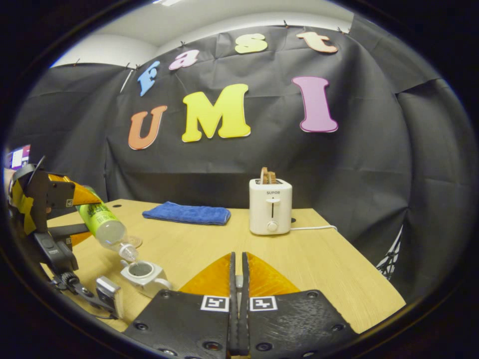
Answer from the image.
greater camera distance (the white toaster, the blue cloth): The blue cloth
gripper opening for the white toaster: 0.118 meters
